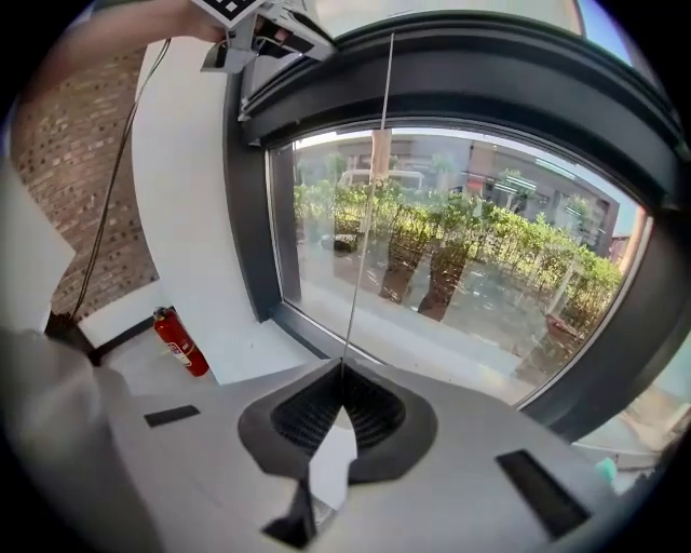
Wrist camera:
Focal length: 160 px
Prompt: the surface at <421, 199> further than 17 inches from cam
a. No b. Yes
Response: a

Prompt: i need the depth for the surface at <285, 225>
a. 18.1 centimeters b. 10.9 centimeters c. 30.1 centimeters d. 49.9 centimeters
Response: d

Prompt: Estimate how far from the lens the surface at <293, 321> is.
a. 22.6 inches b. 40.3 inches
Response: a

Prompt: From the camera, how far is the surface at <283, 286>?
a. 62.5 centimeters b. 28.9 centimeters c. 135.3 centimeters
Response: a

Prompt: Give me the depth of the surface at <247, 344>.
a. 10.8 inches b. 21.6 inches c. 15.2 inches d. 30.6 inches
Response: b

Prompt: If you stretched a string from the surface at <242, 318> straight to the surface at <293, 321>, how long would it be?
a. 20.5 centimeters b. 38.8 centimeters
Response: a

